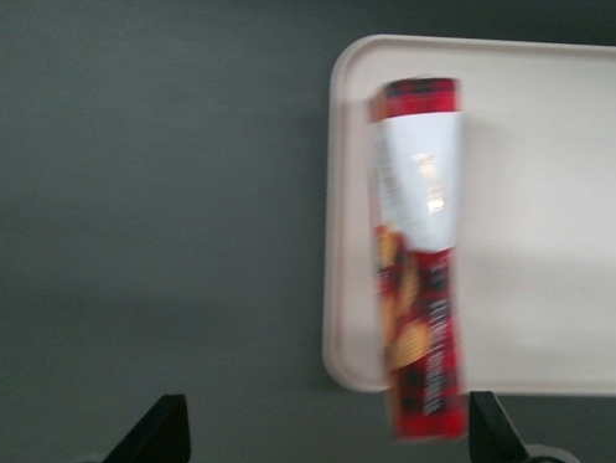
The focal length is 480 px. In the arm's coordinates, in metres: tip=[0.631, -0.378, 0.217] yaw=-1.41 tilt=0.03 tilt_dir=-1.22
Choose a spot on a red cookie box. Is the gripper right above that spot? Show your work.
Red cookie box: at (422, 257)
Going straight down, the gripper lands at: (334, 270)
Gap right in the image ~ 0.049 m
Gap up in the image ~ 0.028 m
Image right, in the arm's axes = (cos(yaw), sin(yaw)) = (cos(-1.41), sin(-1.41)) = (0.160, -0.987)
Image up, in the arm's axes = (-sin(yaw), cos(yaw)) = (0.987, 0.160)
Move = gap right * image right + gap up * image up = 0.049 * (0.160, -0.987) + 0.028 * (0.987, 0.160) = (0.035, -0.044) m
New position = tip + move = (0.631, -0.378) + (0.035, -0.044) = (0.666, -0.422) m
Length of the move = sqrt(0.035**2 + (-0.044)**2) = 0.056 m
Lined up (within 0.02 m)? 0.056 >= 0.02, so no
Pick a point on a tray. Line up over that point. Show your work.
Tray: at (605, 214)
Going straight down, the gripper lands at: (334, 270)
Gap right in the image ~ 0.208 m
Gap up in the image ~ 0.038 m
Image right, in the arm's axes = (cos(yaw), sin(yaw)) = (cos(-1.41), sin(-1.41)) = (0.160, -0.987)
Image up, in the arm's axes = (-sin(yaw), cos(yaw)) = (0.987, 0.160)
Move = gap right * image right + gap up * image up = 0.208 * (0.160, -0.987) + 0.038 * (0.987, 0.160) = (0.071, -0.199) m
New position = tip + move = (0.631, -0.378) + (0.071, -0.199) = (0.702, -0.577) m
Length of the move = sqrt(0.071**2 + (-0.199)**2) = 0.211 m
Lined up before the move (within 0.02 m)? 0.211 >= 0.02, so no
